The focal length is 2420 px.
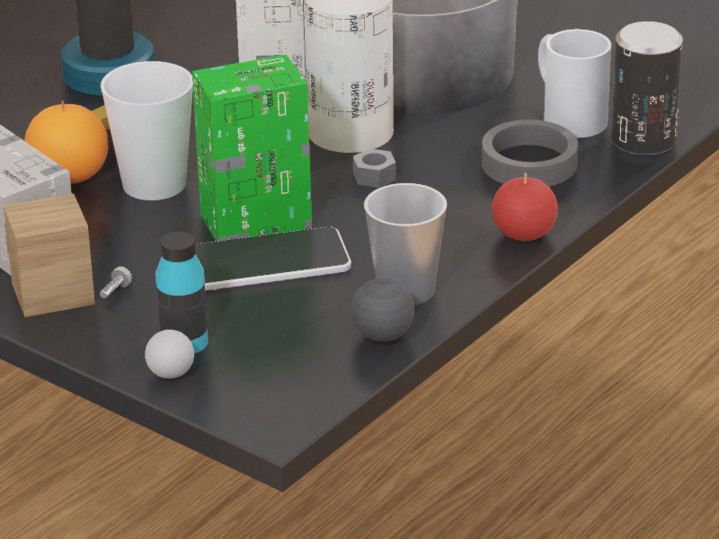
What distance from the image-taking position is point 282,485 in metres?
2.021

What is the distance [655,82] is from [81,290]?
609 millimetres

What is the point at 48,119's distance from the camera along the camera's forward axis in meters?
2.366

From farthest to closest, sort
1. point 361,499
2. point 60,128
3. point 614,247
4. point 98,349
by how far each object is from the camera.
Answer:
1. point 614,247
2. point 361,499
3. point 60,128
4. point 98,349

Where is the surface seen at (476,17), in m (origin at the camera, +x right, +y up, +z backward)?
(0.120, 0.257, -2.467)

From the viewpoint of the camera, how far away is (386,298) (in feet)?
6.979

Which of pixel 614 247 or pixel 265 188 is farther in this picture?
pixel 614 247

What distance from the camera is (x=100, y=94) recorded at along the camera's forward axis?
8.369ft

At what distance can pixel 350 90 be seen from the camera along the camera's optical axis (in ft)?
7.905

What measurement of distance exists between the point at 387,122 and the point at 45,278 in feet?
1.443

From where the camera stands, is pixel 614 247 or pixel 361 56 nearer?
pixel 361 56

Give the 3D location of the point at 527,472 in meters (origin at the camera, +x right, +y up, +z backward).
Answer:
(0.235, -0.286, -3.392)

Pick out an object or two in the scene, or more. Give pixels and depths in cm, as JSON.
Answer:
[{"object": "cup", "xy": [406, 235], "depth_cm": 215.7}, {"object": "bottle", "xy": [181, 289], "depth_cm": 211.1}]

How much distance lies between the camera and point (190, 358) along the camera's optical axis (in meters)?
2.103

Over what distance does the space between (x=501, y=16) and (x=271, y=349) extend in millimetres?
526

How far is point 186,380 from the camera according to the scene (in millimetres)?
2116

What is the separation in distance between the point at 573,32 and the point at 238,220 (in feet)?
1.399

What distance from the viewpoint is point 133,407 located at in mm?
2103
